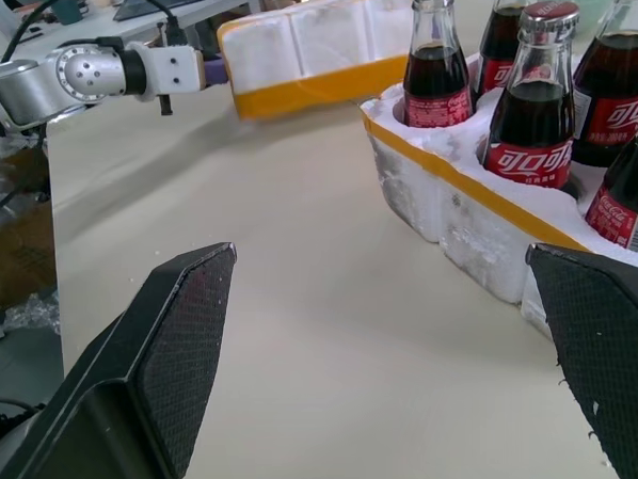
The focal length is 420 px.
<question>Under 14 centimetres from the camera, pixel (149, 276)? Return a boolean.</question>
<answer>True</answer>
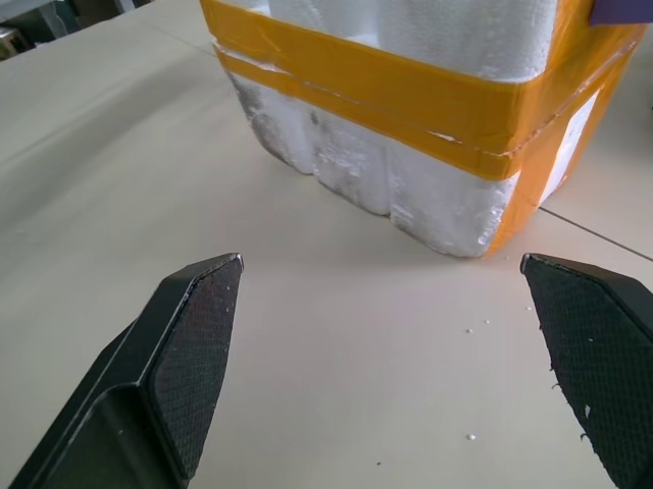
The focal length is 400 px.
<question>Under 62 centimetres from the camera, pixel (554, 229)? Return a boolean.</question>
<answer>True</answer>
